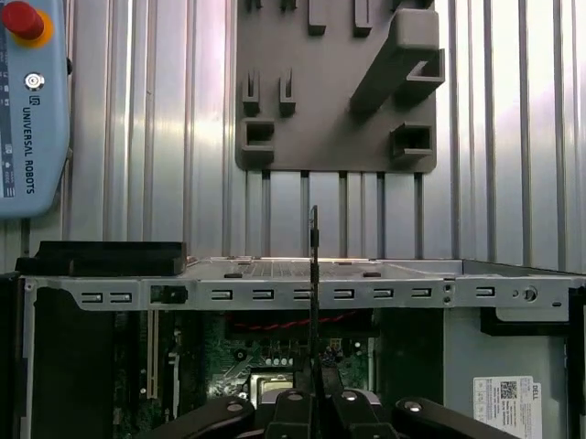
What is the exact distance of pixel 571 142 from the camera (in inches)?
15.33

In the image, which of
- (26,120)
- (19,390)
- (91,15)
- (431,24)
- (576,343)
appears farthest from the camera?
(91,15)

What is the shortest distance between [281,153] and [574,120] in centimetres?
32.2

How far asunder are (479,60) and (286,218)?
10.61 inches

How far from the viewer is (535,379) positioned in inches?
8.60

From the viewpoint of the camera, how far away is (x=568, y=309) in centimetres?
20.9

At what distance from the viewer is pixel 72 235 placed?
1.169 feet

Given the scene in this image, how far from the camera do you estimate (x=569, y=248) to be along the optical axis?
384mm

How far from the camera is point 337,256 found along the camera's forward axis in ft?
1.216

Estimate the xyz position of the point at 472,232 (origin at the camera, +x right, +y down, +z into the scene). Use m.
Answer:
(0.189, 0.009, 0.379)

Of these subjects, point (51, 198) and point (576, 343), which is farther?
point (51, 198)

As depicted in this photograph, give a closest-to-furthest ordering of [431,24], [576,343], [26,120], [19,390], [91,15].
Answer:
[19,390]
[576,343]
[431,24]
[26,120]
[91,15]

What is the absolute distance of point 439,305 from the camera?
0.204 m

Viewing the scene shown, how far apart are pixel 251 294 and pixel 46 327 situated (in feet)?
0.417

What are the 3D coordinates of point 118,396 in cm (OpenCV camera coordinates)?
(-16.3, 16.3, 33.9)

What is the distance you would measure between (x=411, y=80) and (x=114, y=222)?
317 millimetres

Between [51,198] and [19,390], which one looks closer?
[19,390]

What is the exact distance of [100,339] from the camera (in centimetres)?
32.4

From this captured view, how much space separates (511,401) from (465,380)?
0.103 ft

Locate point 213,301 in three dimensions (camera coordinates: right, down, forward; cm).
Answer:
(-4.2, 4.1, 19.5)

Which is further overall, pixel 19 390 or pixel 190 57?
pixel 190 57

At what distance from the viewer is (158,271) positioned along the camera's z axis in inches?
8.27

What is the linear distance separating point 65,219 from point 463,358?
368 mm
